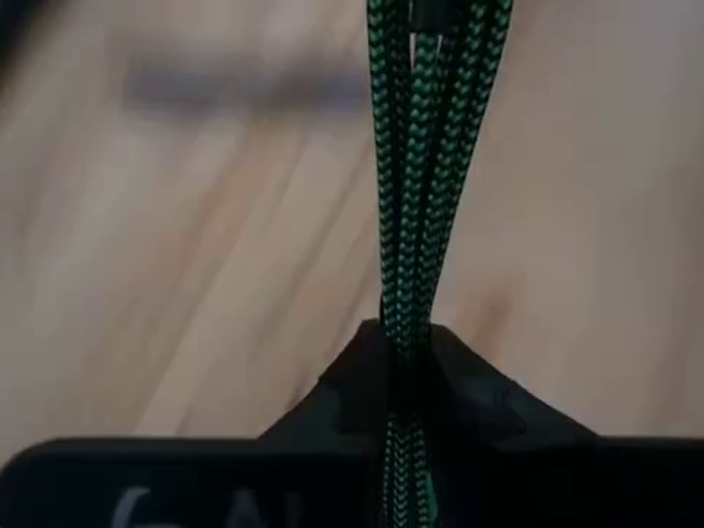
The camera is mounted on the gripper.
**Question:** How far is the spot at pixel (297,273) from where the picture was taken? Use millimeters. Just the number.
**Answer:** 243

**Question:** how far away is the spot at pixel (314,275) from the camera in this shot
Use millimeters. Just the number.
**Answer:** 242

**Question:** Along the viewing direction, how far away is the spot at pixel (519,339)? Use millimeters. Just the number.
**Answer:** 223

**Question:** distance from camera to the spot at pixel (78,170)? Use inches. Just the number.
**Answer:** 10.8

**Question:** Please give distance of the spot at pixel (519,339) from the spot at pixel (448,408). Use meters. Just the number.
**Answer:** 0.160

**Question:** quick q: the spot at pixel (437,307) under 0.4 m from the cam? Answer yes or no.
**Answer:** Yes.

